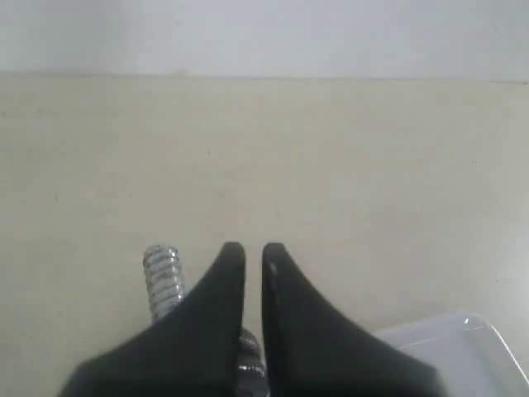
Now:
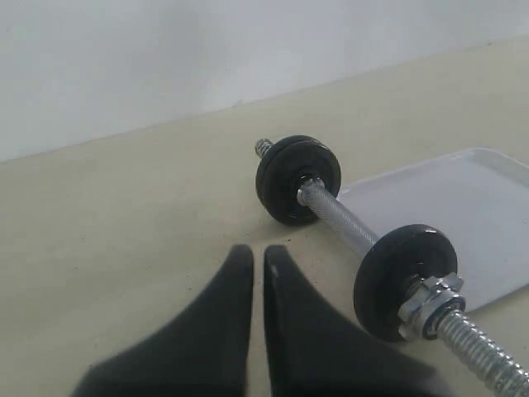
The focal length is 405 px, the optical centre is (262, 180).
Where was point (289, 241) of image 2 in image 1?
out of view
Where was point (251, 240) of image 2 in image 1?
out of view
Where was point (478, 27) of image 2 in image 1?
[525, 62]
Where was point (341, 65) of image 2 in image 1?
[342, 66]
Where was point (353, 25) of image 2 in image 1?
[380, 17]
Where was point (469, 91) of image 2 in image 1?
[488, 174]
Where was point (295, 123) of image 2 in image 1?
[245, 158]
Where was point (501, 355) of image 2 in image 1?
out of view
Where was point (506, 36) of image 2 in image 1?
out of view
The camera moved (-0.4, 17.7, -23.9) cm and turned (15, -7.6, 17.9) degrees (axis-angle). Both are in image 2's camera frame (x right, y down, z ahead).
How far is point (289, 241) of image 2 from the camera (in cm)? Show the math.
Match in image 1: out of view, so can't triangulate
Depth ≈ 41.4 cm
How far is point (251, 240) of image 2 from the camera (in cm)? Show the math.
Match in image 1: out of view, so can't triangulate
Depth ≈ 41.9 cm
